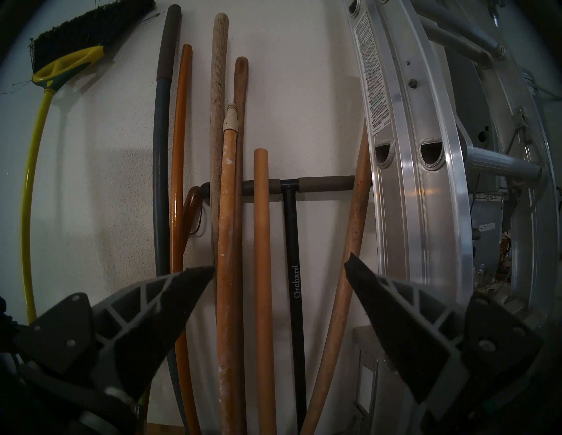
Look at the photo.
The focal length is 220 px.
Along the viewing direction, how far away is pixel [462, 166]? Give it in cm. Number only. 20.8
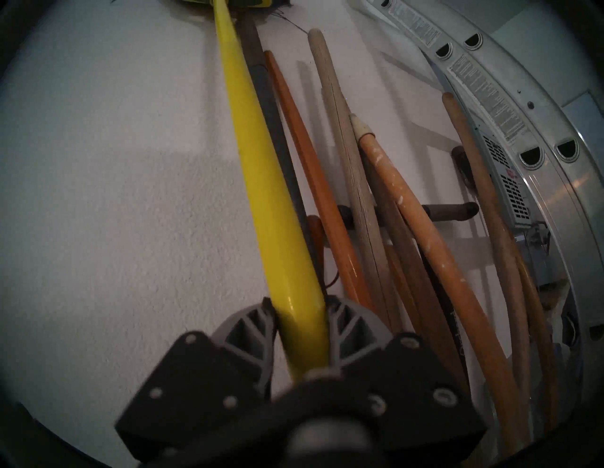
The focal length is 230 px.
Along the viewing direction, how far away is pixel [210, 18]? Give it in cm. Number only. 39.3
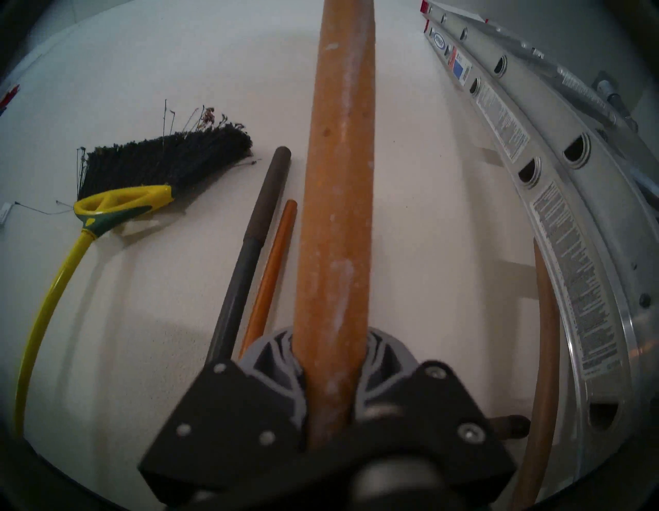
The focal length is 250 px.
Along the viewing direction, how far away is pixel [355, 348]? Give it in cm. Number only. 8.9
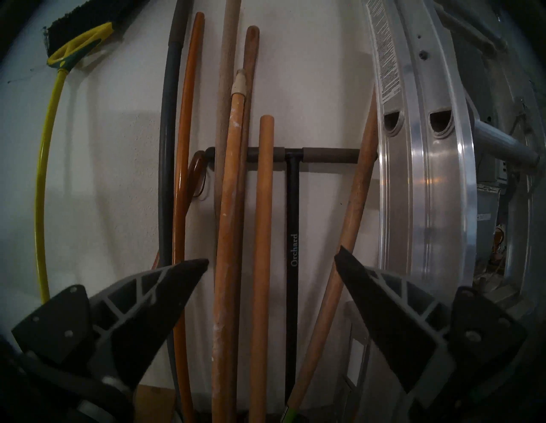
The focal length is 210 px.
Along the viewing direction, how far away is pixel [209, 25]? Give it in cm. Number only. 43.8
